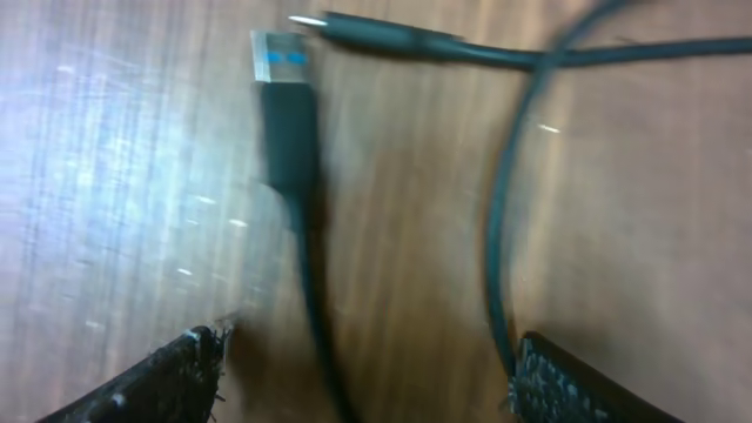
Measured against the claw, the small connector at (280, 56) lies left.
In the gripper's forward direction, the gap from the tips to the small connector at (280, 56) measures 3.6 centimeters.
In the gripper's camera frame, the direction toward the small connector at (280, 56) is up.
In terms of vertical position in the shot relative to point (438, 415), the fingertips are further up.
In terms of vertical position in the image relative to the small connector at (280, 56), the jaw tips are further down.
